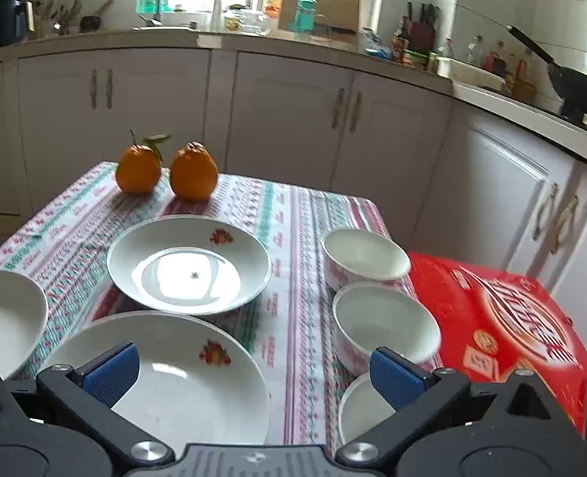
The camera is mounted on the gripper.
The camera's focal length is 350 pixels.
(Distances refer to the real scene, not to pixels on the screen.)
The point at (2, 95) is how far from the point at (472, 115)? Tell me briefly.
About 1.681 m, straight-line.

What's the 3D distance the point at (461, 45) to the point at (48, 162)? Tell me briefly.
That's roughly 1.711 m.

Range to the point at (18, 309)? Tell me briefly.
It's about 0.283 m away.

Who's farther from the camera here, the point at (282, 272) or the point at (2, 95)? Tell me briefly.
Looks like the point at (2, 95).

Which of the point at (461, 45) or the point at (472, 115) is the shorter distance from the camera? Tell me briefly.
Should be the point at (472, 115).

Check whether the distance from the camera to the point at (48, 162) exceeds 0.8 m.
Yep

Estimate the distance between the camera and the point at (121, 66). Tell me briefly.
0.995 m from the camera.

